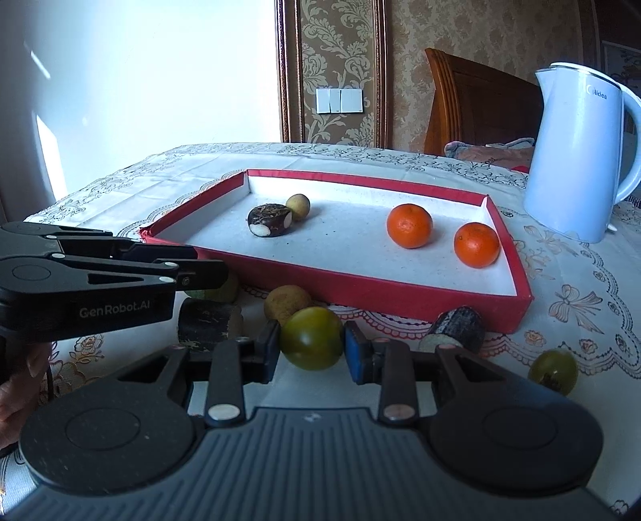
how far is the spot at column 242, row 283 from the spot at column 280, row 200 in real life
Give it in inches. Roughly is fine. 7 in
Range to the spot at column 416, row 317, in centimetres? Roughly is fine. 19 cm
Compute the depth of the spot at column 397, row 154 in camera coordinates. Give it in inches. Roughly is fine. 23 in
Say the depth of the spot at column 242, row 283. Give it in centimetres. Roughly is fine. 23 cm
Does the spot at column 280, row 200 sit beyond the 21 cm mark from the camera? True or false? true
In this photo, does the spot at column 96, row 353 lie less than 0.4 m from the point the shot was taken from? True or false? true
